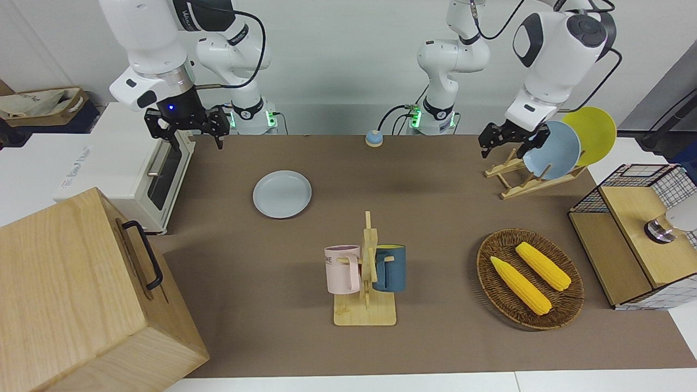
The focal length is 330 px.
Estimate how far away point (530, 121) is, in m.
0.651
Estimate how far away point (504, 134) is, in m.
0.771
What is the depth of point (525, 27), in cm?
65.1
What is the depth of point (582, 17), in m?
0.567
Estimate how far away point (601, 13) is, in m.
0.640
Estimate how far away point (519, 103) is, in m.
0.667
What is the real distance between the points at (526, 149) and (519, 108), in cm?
19.4
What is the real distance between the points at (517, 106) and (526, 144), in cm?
16.4
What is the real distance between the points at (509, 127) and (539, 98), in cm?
10.3
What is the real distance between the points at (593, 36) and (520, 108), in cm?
15.6
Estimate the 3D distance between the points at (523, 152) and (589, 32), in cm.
32.2
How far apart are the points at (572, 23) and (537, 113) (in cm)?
15.9
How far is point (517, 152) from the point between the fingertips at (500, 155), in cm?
4.5
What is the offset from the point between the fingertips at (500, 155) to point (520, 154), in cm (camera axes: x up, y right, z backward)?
0.1, 4.5, 1.3
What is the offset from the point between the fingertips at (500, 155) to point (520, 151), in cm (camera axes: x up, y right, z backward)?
0.9, 4.5, 1.3
